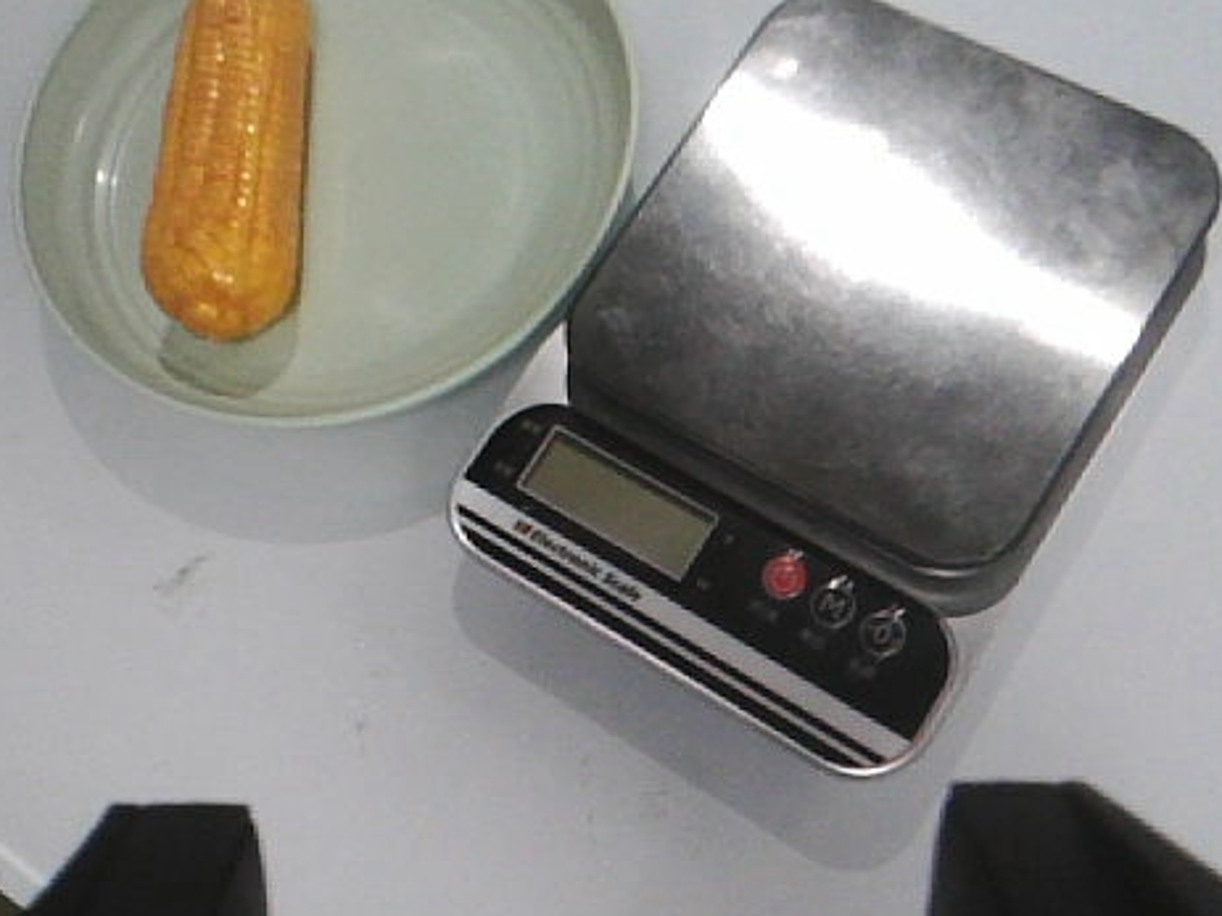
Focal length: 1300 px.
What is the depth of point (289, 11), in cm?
41.1
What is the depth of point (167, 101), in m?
0.403
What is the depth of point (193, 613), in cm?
39.1
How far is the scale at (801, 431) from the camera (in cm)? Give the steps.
Real span ≈ 19.6 cm
Edge pixels: (659, 664), (1018, 64)
Apparent span = sqrt((1018 - 659)^2 + (664 - 64)^2) = 699 px
Distance from the camera = focal length * real span / apparent span = 1300 * 19.6 / 699 = 36.5 cm
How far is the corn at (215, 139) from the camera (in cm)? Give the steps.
Real span ≈ 4.2 cm
Edge pixels: (161, 137), (303, 144)
Apparent span = sqrt((303 - 161)^2 + (144 - 137)^2) = 142 px
Distance from the camera = focal length * real span / apparent span = 1300 * 4.2 / 142 = 38.5 cm
